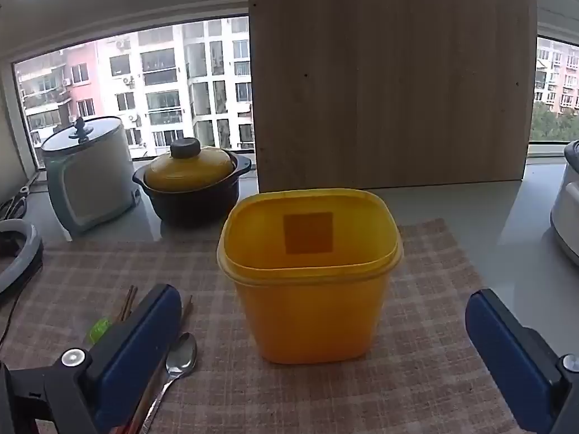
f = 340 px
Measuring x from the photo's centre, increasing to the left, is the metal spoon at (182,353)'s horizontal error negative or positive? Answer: positive
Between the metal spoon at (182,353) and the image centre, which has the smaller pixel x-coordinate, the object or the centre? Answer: the object
